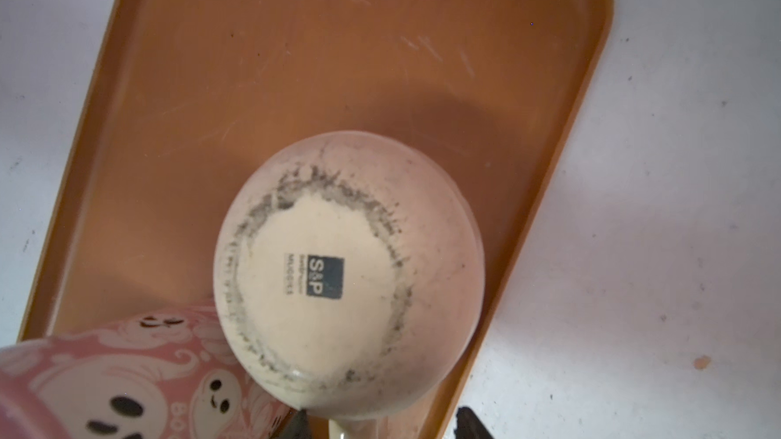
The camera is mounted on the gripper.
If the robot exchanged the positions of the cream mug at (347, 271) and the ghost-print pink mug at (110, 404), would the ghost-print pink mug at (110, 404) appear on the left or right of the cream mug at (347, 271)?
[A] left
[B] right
[B]
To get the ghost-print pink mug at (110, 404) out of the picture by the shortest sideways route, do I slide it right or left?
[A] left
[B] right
[A]
